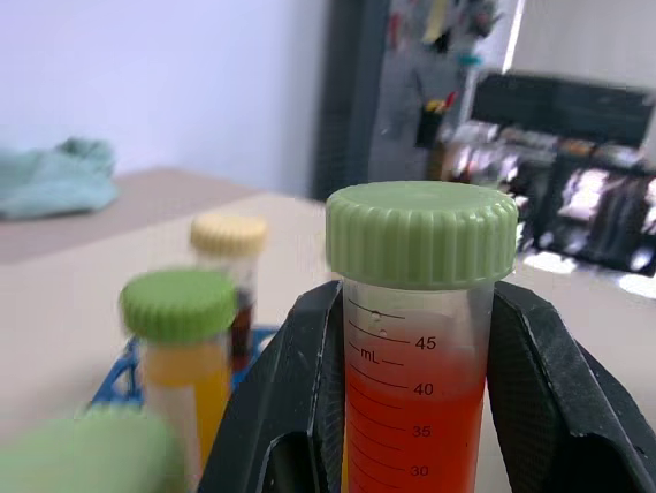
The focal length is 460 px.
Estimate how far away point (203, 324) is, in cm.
14.5
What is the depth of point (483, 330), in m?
0.081
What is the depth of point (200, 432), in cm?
16.0
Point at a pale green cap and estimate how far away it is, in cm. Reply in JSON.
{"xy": [420, 235], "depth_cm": 6.9}
